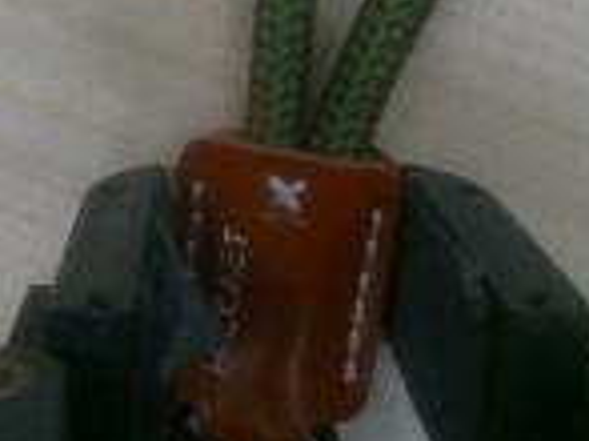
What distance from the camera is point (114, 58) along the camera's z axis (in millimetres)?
107

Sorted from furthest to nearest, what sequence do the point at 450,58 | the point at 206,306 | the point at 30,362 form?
the point at 450,58 > the point at 206,306 > the point at 30,362

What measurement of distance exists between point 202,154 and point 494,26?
43mm

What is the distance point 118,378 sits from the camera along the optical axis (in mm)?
70

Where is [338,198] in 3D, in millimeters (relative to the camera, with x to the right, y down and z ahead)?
(4, -2, 85)

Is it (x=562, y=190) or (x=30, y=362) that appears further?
(x=562, y=190)

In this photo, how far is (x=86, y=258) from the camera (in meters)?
0.074

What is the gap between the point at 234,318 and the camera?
89 millimetres

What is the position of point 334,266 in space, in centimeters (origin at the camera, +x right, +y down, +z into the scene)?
(0.4, 0.4, 8.7)

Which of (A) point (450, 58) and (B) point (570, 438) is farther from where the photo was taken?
(A) point (450, 58)

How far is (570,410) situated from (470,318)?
11mm

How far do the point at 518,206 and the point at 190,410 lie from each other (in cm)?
5.0

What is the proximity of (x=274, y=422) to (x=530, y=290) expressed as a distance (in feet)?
0.103

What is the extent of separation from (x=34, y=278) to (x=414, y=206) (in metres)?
0.056

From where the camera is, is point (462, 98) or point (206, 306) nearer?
point (206, 306)

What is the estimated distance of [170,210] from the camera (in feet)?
0.291

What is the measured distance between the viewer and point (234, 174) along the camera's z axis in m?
0.085

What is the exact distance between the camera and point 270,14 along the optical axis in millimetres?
99

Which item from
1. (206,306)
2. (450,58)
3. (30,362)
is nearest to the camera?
(30,362)

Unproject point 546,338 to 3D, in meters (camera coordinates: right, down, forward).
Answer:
(0.020, 0.009, 0.072)

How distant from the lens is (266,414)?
91 mm

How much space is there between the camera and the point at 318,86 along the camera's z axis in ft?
0.354
